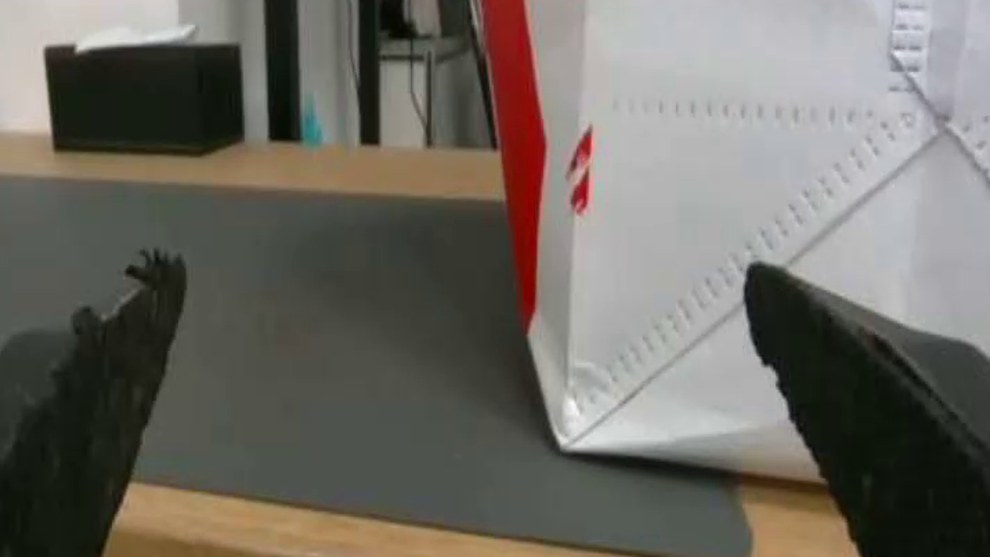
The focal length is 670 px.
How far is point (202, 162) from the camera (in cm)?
75.0
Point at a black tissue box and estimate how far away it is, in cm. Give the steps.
Location: (150, 97)
Endpoints: (50, 99), (241, 99)
Size in the image = 241 − 50 = 191 px
Real size ≈ 22.4 cm
Distance from the camera = focal length × real size ÷ size in the image = 670 × 22.4 ÷ 191 = 78.6 cm
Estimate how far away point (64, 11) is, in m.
0.916
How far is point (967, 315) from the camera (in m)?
0.217
